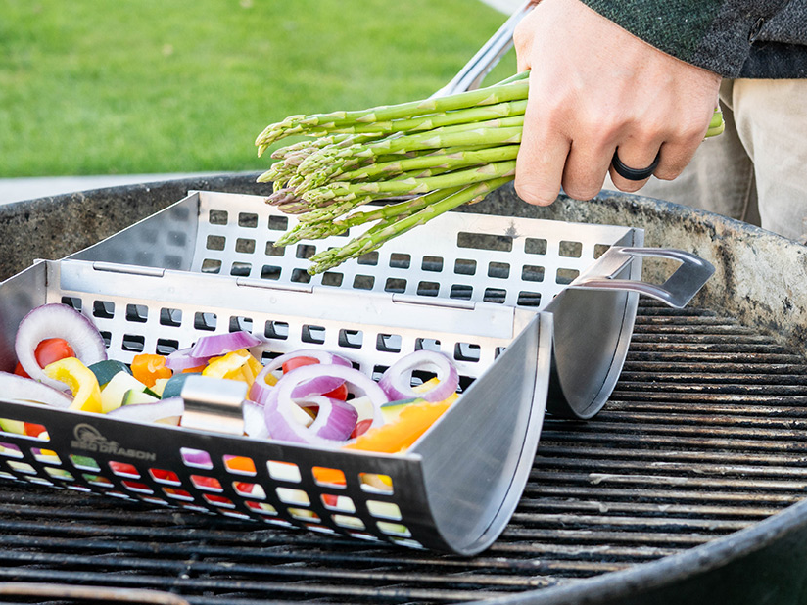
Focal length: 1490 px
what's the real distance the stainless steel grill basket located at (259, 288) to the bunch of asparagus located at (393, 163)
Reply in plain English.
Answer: Best guess: 9.7cm.
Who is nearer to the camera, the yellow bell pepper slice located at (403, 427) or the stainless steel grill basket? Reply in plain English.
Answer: That's the yellow bell pepper slice.
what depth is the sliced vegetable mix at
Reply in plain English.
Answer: Depth: 63.7cm.
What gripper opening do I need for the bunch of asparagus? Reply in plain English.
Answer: Best guess: 6.3cm.
